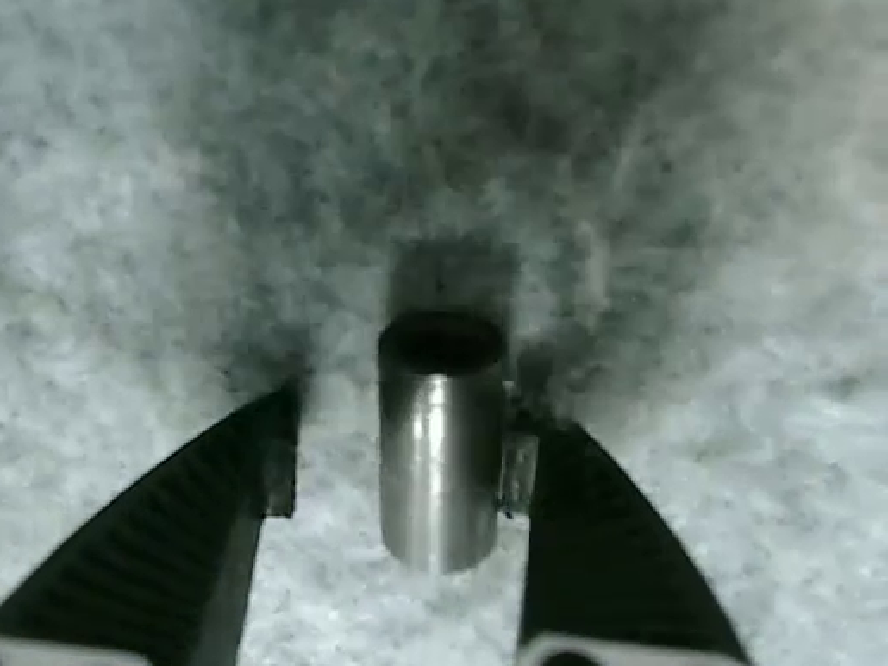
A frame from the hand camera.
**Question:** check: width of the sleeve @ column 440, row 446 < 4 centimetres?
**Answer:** yes

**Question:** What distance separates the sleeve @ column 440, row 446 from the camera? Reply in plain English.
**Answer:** The camera is 10.6 centimetres from the sleeve @ column 440, row 446.

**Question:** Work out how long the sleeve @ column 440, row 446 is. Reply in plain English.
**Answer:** About 3.8 centimetres, I think.

